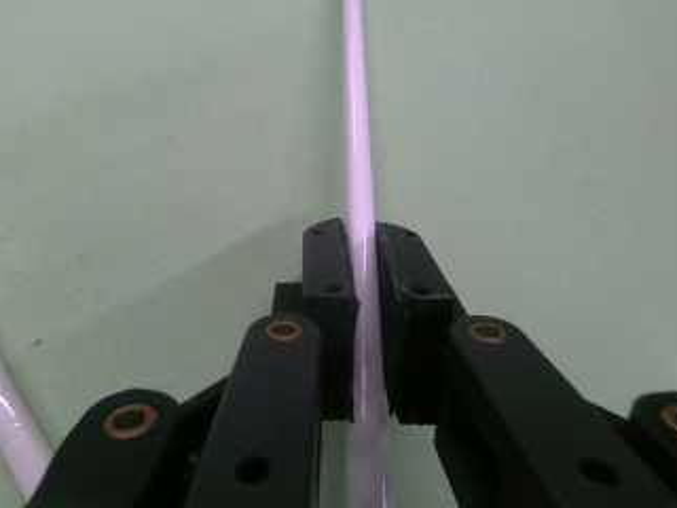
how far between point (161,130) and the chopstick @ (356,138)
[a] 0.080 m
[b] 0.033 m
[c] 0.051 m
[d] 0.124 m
[c]

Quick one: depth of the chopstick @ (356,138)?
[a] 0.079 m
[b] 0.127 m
[b]

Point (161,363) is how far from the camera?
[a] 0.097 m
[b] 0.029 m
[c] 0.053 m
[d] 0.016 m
[a]

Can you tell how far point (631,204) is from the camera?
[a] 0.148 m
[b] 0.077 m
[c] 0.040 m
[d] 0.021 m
[a]

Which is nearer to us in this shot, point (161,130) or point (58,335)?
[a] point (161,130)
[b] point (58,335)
[b]

